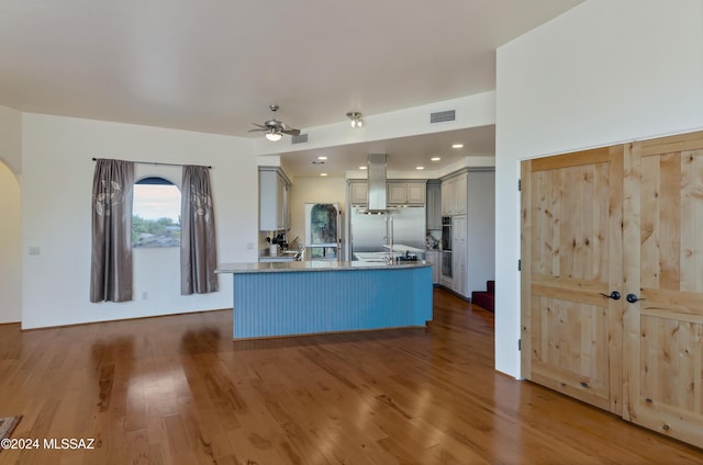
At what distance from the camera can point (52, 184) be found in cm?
489

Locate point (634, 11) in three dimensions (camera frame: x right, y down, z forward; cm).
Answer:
(194, -152, 238)

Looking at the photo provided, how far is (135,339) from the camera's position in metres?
4.42

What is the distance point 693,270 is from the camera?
2178 mm

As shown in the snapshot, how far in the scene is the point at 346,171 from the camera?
25.2ft

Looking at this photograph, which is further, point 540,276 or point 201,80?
point 201,80

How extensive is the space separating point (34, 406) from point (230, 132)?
14.0ft

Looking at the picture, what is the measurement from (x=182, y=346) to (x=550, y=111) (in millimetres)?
4553

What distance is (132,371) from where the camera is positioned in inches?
134

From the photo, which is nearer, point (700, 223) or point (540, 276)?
point (700, 223)

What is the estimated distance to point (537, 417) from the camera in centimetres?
253

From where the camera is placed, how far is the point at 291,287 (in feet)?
14.4

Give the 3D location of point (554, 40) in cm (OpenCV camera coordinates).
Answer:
(166, -158, 285)

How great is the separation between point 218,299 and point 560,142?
538cm

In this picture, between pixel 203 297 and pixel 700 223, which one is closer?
pixel 700 223

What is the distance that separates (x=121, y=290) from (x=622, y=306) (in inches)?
236

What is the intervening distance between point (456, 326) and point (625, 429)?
2.63 metres

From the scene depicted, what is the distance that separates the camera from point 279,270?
4.19m

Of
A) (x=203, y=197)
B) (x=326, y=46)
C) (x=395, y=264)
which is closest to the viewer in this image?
(x=326, y=46)

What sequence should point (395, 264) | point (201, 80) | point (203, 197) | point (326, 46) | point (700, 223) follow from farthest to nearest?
point (203, 197)
point (395, 264)
point (201, 80)
point (326, 46)
point (700, 223)

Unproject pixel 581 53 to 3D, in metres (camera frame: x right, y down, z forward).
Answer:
(1.77, -1.38, 2.67)

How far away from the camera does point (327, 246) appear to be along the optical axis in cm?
805

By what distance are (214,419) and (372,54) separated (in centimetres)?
332
